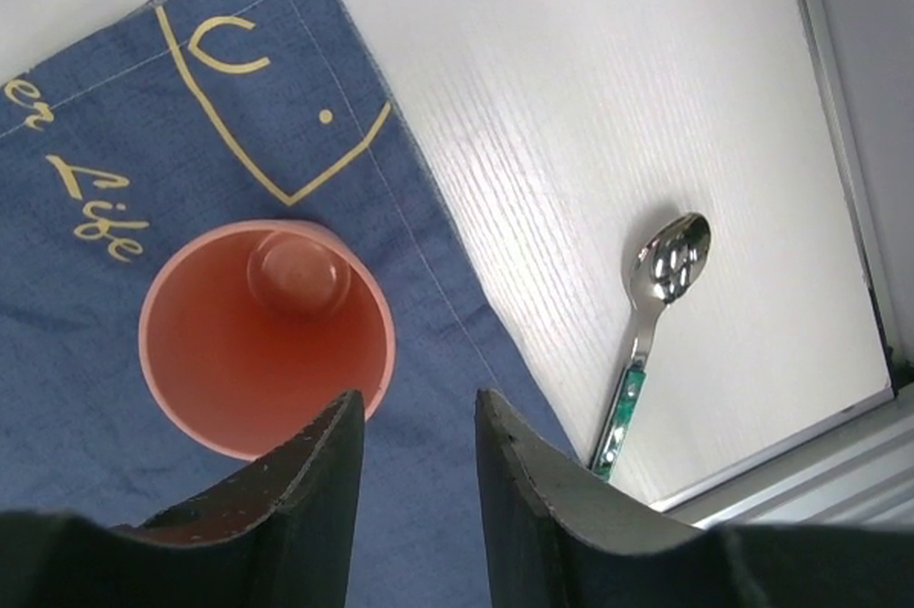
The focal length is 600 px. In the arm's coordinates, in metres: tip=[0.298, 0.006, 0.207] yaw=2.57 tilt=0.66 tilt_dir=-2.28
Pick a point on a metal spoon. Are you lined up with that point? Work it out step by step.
Metal spoon: at (668, 265)
Spot straight below the gripper: (399, 330)
Offset right in the image ≈ 0.154 m
Offset up in the image ≈ 0.010 m
Image right, in the arm's axes = (cos(yaw), sin(yaw)) = (cos(2.57), sin(2.57)) = (-0.841, 0.541)
Image up, in the arm's axes = (-sin(yaw), cos(yaw)) = (-0.541, -0.841)
Move = offset right * image right + offset up * image up = 0.154 * (-0.841, 0.541) + 0.010 * (-0.541, -0.841) = (-0.135, 0.075) m
Target = tip + move = (0.298, 0.006) + (-0.135, 0.075) = (0.163, 0.081) m
Distance to move = sqrt((-0.135)^2 + 0.075^2) = 0.154 m
Lined up (within 0.02 m)? 0.154 >= 0.02, so no
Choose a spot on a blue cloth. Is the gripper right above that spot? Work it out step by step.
Blue cloth: at (179, 124)
Spot straight below the gripper: (399, 330)
Offset right in the image ≈ -0.103 m
Offset up in the image ≈ 0.079 m
Image right, in the arm's axes = (cos(yaw), sin(yaw)) = (cos(2.57), sin(2.57)) = (-0.841, 0.541)
Image up, in the arm's axes = (-sin(yaw), cos(yaw)) = (-0.541, -0.841)
Move = offset right * image right + offset up * image up = -0.103 * (-0.841, 0.541) + 0.079 * (-0.541, -0.841) = (0.044, -0.122) m
Target = tip + move = (0.298, 0.006) + (0.044, -0.122) = (0.342, -0.116) m
Distance to move = sqrt(0.044^2 + (-0.122)^2) = 0.130 m
Lined up (within 0.02 m)? 0.130 >= 0.02, so no
